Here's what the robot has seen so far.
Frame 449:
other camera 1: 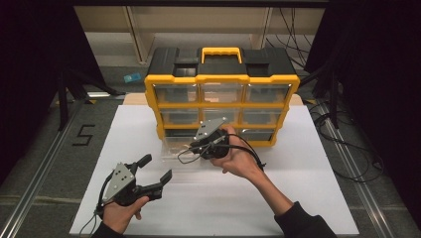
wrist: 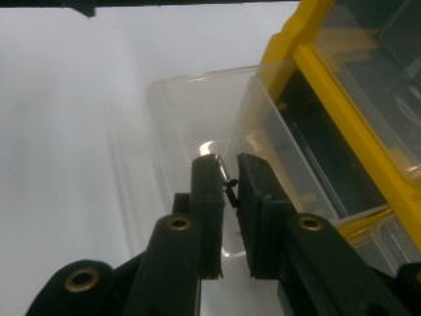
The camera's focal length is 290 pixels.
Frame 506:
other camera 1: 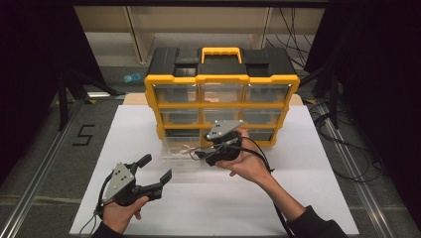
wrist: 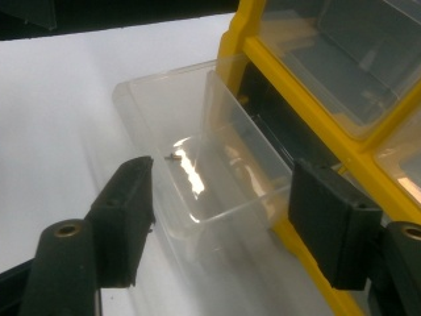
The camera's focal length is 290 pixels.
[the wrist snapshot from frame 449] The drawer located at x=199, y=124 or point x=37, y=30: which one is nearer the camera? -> drawer located at x=199, y=124
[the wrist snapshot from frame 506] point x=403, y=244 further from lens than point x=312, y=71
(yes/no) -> No
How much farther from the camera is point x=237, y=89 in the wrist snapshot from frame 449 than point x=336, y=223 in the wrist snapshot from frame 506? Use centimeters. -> 13.9
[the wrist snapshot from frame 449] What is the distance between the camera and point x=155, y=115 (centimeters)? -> 17.7
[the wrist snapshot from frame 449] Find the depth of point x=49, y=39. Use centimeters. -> 32.2
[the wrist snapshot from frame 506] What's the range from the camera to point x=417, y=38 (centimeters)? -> 13.2
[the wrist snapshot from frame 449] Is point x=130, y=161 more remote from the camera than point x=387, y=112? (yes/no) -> Yes
